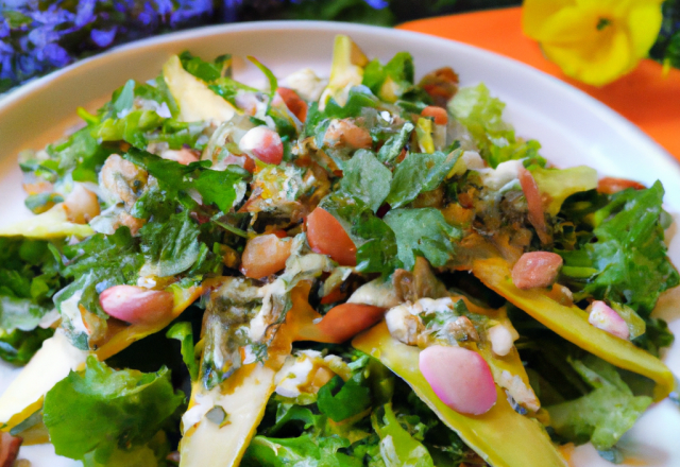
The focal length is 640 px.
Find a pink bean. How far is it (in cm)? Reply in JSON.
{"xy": [459, 378], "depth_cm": 19.5}
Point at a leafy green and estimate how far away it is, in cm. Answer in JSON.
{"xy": [107, 410], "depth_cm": 20.0}
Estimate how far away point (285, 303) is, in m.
0.209
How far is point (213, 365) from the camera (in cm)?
20.7
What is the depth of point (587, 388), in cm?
22.7
